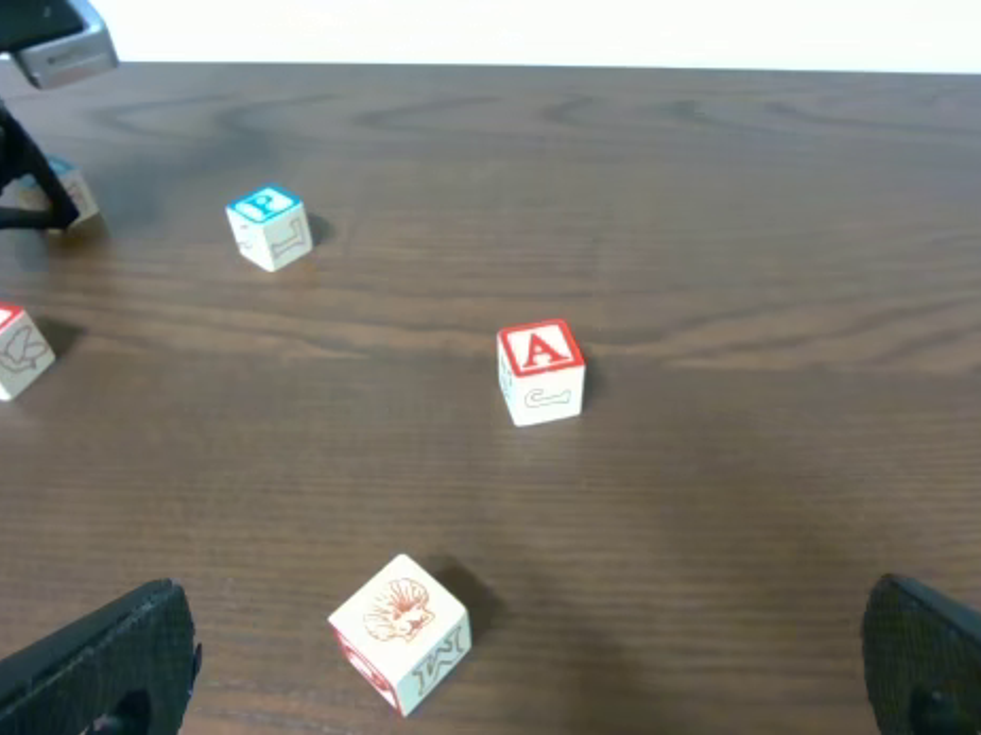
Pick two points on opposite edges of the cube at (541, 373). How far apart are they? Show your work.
Physical size: about 4.1 cm
Edge pixels: (531, 323), (551, 418)
Size in the image = sqrt((551 - 531)^2 + (418 - 323)^2) = 97 px
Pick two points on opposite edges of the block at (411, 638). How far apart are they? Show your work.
Physical size: about 3.7 cm
Edge pixels: (361, 588), (445, 672)
Size in the image = sqrt((445 - 361)^2 + (672 - 588)^2) = 119 px
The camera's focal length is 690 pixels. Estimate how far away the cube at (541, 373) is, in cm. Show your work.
Distance = focal length * physical size / size in the image = 690 * 4.1 / 97 = 29.2 cm
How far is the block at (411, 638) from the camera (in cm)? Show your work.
Distance = focal length * physical size / size in the image = 690 * 3.7 / 119 = 21.5 cm
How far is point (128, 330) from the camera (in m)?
0.338
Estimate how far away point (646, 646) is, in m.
0.228
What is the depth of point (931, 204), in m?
0.415
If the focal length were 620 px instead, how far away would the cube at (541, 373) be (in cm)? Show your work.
Distance = focal length * physical size / size in the image = 620 * 4.1 / 97 = 26.2 cm
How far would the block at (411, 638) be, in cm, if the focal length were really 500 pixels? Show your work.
Distance = focal length * physical size / size in the image = 500 * 3.7 / 119 = 15.5 cm
